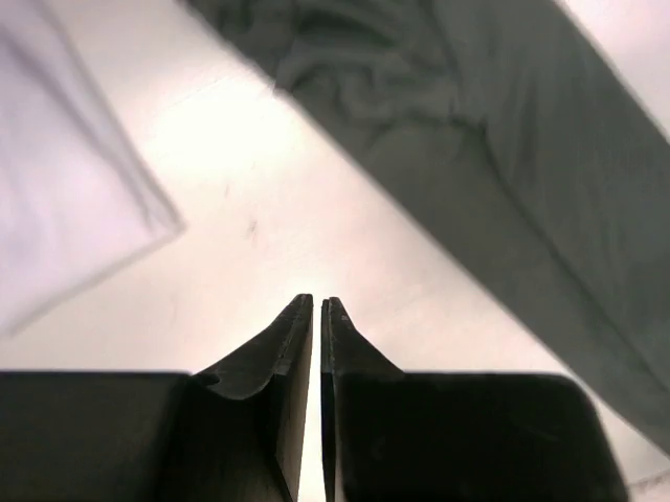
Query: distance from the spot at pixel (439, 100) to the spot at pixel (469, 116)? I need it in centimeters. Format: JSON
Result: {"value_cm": 2.6}
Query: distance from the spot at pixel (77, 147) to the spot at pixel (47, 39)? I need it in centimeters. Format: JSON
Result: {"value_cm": 7.8}
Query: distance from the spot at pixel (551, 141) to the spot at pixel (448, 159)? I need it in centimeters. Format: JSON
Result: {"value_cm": 7.6}
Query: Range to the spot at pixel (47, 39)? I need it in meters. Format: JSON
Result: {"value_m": 0.286}
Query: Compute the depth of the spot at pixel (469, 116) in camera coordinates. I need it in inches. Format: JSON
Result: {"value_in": 11.4}
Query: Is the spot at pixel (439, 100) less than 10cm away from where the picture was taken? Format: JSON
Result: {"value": false}
